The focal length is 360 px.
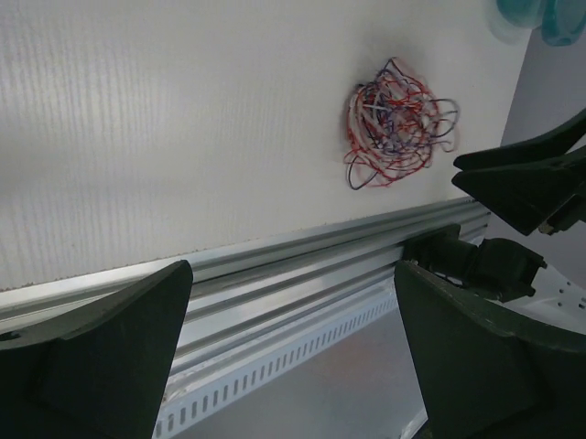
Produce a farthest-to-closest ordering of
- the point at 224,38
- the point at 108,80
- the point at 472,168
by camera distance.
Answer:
the point at 472,168 > the point at 224,38 > the point at 108,80

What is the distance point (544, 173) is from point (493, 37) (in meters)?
0.359

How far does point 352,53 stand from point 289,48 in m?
0.079

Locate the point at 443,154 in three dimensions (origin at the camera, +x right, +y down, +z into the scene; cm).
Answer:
(22.2, -10.6, 53.5)

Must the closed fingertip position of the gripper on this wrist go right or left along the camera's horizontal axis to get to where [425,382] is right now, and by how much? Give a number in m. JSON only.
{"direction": "right", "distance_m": 0.043}

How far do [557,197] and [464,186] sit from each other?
72 millimetres

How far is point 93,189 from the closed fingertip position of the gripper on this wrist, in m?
0.134

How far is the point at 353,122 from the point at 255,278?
18.1 centimetres

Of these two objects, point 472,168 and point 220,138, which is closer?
point 220,138

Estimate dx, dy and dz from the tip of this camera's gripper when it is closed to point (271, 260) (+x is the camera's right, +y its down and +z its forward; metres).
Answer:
(-0.020, 0.015, 0.186)

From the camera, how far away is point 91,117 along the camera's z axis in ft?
0.639

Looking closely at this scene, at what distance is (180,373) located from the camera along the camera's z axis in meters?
0.294

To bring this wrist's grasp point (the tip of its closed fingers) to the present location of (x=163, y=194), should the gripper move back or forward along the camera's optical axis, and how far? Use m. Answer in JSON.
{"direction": "forward", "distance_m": 0.089}

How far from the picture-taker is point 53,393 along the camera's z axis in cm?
6.5

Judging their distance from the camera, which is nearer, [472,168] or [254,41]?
[254,41]

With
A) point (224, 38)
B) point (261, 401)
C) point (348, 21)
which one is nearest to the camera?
point (224, 38)

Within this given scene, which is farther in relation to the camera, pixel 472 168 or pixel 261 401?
pixel 261 401

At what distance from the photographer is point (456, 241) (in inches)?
22.45

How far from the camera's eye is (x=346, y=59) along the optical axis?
1.065ft

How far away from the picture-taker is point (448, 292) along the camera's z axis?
10.4 centimetres

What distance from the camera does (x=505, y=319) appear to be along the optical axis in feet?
0.275

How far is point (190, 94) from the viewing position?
231mm

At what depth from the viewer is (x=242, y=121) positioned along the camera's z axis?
0.870 feet

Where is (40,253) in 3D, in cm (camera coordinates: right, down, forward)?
(-14.1, 1.6, 19.8)

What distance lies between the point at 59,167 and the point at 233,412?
28.8 centimetres

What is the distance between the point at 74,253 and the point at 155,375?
0.135 meters

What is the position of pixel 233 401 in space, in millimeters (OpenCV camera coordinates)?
(-62, 176, 356)
